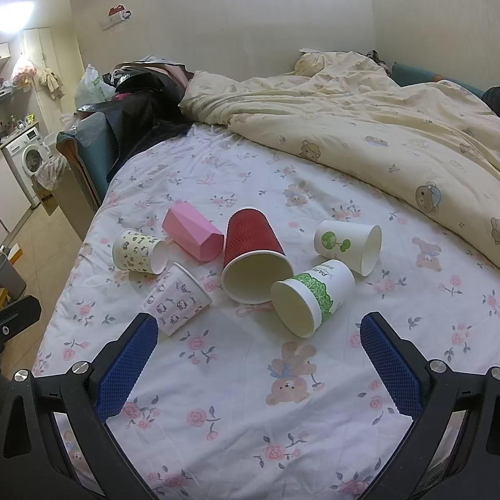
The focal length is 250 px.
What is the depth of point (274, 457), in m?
0.166
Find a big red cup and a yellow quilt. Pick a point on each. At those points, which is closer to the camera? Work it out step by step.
Big red cup: pixel (256, 262), depth ≈ 27.7 cm
Yellow quilt: pixel (428, 144), depth ≈ 44.3 cm
Comparison: 27.7 < 44.3
Closer to the camera: big red cup
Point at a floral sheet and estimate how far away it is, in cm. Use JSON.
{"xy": [200, 428], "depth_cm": 19.8}
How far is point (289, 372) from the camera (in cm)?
24.1
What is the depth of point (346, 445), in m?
0.164
